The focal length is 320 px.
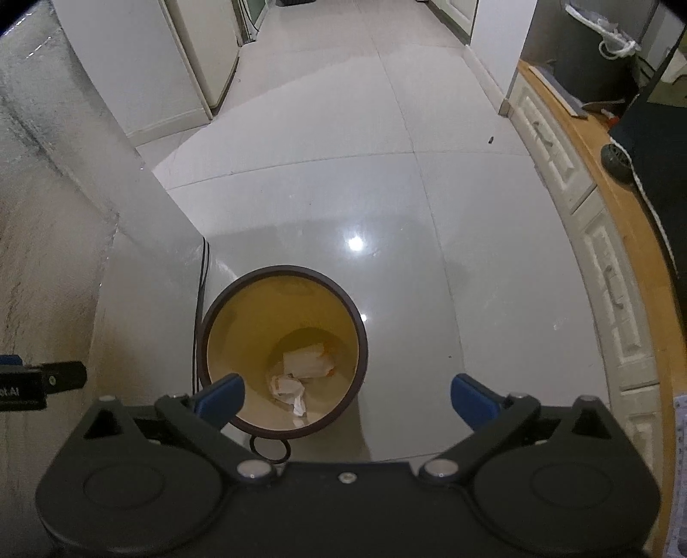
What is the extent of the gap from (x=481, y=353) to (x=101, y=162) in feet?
2.72

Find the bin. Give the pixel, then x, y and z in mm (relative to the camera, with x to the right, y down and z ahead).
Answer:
[283,270], at (-103, -41, 472)

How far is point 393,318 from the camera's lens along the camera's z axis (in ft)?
2.34

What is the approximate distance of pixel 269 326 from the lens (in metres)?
0.62

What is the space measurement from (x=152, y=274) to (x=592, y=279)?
1.02m

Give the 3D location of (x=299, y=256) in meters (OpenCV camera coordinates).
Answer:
(-0.127, -0.100, 0.774)

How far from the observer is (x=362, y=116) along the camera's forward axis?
0.94 meters

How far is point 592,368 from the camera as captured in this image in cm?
64.3

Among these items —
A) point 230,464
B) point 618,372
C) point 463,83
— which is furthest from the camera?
point 463,83

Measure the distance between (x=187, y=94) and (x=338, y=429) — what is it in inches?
45.27

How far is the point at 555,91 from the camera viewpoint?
2.082ft

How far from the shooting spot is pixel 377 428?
0.63m

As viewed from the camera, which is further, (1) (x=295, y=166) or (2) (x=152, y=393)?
(1) (x=295, y=166)

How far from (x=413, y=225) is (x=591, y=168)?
506mm

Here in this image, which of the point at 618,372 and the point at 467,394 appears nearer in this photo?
the point at 467,394

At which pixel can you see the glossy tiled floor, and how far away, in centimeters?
[386, 193], 82.9 centimeters

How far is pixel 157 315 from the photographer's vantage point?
0.53m

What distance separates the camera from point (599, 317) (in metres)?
0.66

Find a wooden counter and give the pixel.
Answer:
[631,223]

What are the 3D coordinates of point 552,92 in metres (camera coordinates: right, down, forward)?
(0.577, -0.588, 0.639)
